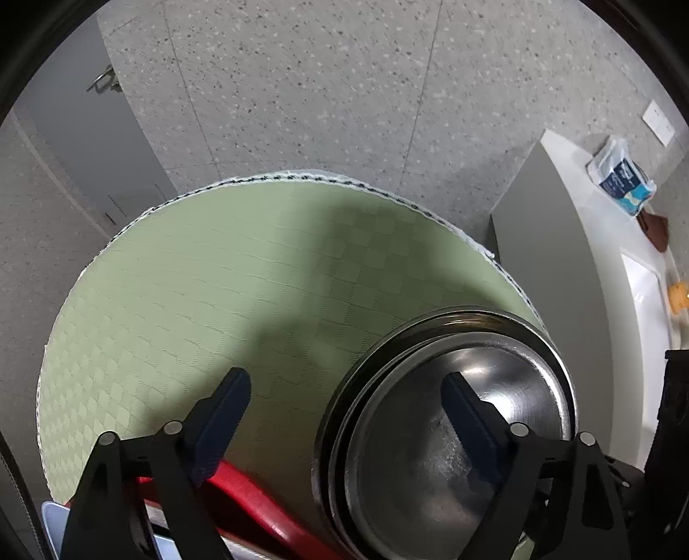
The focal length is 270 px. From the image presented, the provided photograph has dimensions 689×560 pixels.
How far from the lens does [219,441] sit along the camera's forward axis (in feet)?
0.246

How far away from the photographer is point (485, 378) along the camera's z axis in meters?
0.137

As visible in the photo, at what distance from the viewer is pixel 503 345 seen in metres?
0.132

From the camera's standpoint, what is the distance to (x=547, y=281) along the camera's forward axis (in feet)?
1.804

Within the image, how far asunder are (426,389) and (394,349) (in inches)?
1.11

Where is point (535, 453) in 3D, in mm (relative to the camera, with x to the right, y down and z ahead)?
(52, 42, 52)

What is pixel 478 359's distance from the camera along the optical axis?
0.135 meters

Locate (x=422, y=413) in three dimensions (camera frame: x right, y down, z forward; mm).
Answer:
(40, 61, 131)

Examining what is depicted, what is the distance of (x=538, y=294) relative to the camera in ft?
1.945

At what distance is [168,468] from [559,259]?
73.6 cm

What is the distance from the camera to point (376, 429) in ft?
0.401

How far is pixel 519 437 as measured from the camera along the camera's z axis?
0.060m

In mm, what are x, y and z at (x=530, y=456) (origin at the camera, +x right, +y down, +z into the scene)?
(49, 42, 51)

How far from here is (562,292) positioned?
0.489 metres
